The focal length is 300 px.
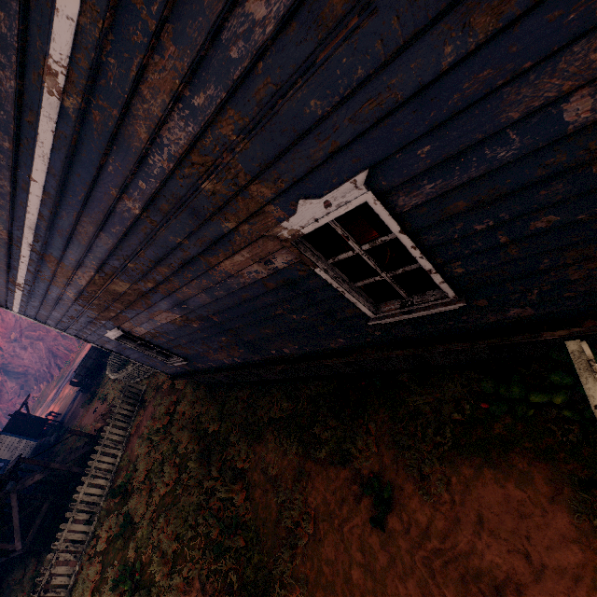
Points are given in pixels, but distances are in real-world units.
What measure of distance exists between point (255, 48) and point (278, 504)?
6549 mm

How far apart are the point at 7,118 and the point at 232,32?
2004 millimetres

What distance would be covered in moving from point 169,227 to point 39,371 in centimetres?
5982

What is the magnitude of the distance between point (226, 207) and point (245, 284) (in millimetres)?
1146

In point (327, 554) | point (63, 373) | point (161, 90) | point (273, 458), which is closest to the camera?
point (161, 90)

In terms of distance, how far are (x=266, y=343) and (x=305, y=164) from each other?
3421 millimetres

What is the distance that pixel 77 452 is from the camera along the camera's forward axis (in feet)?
44.0

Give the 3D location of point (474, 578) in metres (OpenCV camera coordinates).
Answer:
(1.85, 2.94, 3.13)

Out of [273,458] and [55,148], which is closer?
[55,148]

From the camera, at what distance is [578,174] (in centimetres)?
168

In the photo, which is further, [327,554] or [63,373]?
[63,373]

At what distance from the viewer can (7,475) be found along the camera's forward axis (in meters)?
12.6

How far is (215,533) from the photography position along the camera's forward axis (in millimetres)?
6102

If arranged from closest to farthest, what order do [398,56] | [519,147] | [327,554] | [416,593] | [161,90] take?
1. [398,56]
2. [519,147]
3. [161,90]
4. [416,593]
5. [327,554]

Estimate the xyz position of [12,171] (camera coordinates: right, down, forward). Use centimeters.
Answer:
(-262, -117, 274)

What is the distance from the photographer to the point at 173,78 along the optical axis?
1733 mm

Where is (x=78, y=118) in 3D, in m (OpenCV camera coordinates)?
(-1.55, -1.27, 2.10)

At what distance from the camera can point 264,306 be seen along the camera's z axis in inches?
153

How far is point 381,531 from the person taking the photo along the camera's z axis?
4070 millimetres

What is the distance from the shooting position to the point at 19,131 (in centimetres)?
234

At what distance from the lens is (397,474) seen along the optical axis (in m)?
4.25

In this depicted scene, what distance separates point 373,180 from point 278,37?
940mm

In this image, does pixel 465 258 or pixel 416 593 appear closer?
pixel 465 258
